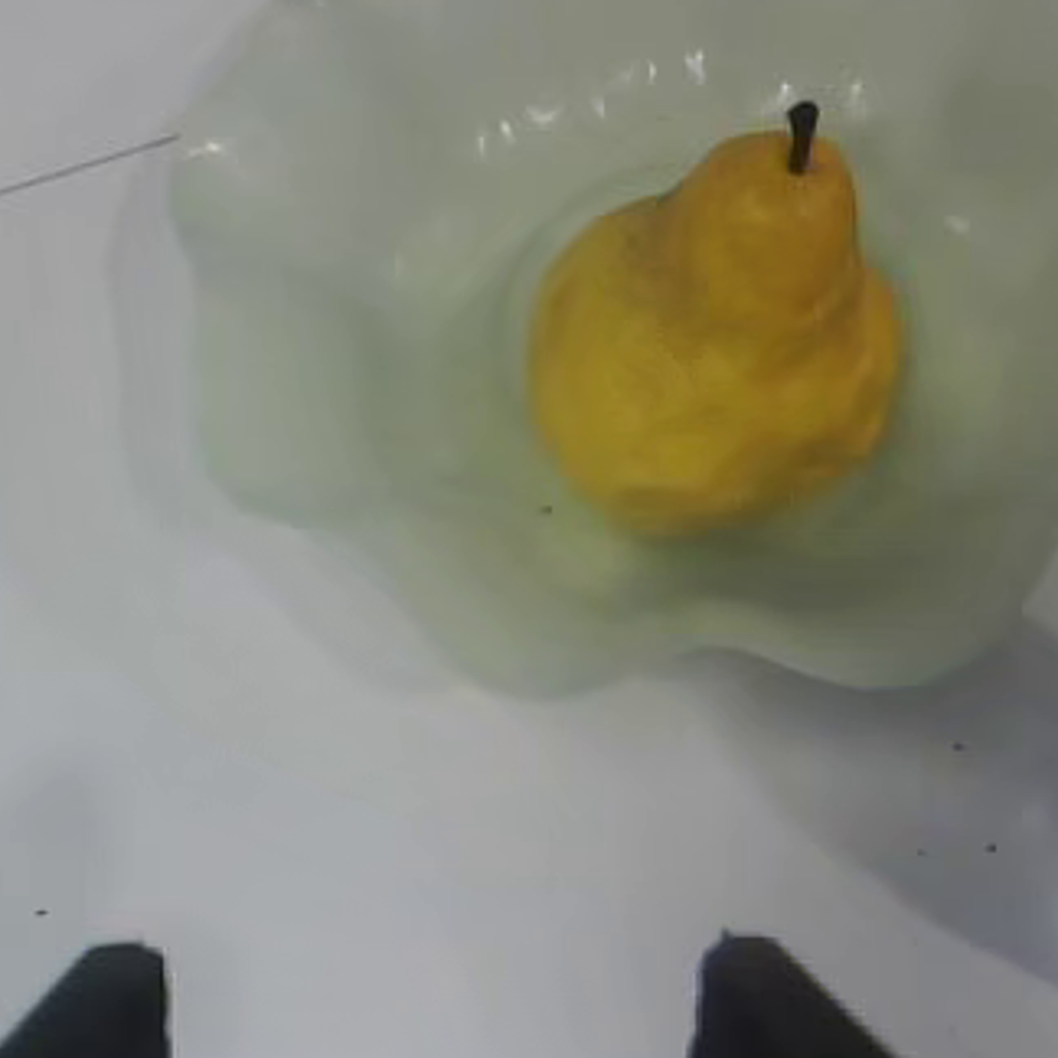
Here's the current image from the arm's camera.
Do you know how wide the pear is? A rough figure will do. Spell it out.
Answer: seven centimetres
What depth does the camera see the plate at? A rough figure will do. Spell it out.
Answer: thirty-seven centimetres
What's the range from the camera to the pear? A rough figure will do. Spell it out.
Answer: thirty centimetres
